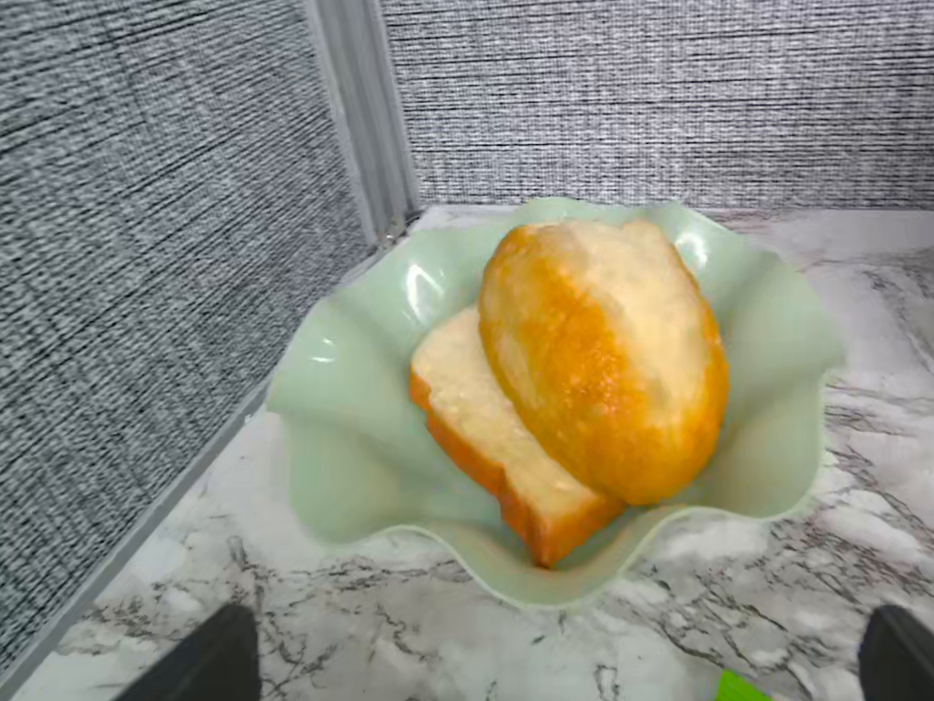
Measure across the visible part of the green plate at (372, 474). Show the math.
Real size ≈ 20.6 cm
Opposite edges: (290, 471), (834, 328)
Size in pixels = √((834 - 290)² + (471 - 328)²) = 562 px
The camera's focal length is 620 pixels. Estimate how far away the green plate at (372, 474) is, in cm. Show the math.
Distance from the camera = focal length · real size / size in pixels = 620 · 20.6 / 562 = 22.7 cm
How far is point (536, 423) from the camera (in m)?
0.227
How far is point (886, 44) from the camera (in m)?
0.419
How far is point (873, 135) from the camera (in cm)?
44.5
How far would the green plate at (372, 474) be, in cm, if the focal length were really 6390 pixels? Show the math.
Distance from the camera = focal length · real size / size in pixels = 6390 · 20.6 / 562 = 234.2 cm
